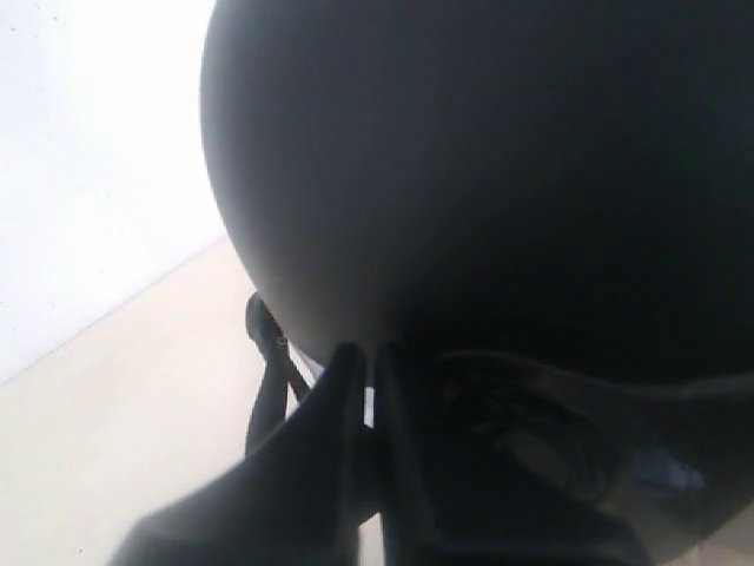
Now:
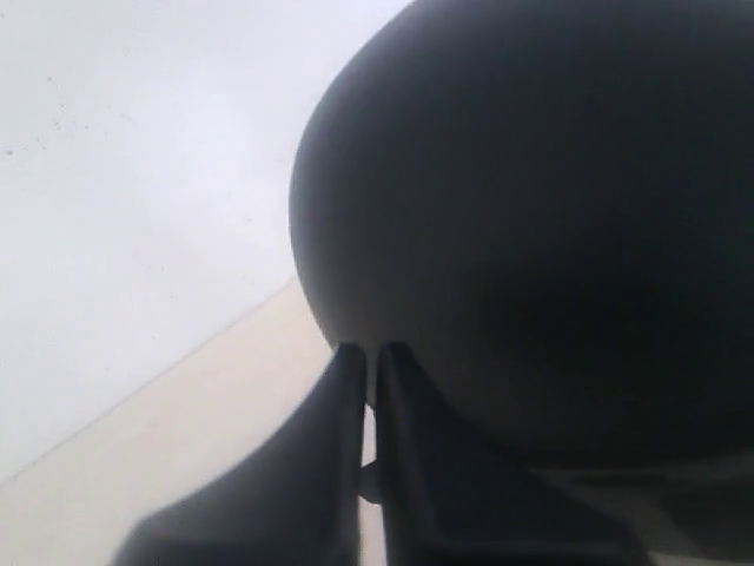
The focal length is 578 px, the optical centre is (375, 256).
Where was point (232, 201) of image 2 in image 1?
[172, 120]
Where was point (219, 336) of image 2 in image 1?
[162, 269]
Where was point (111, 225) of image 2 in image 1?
[32, 142]
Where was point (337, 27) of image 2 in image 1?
out of view
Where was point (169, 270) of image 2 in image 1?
[102, 195]
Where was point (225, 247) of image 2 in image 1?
[165, 172]
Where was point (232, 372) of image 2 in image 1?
[175, 306]
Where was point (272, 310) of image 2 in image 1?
[220, 243]
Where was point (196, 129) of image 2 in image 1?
[127, 34]
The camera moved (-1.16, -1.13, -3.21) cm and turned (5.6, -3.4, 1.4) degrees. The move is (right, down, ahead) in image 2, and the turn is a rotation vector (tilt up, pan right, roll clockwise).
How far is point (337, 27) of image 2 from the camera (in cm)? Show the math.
Match in image 1: out of view, so can't triangulate
Estimated depth ≈ 58.1 cm
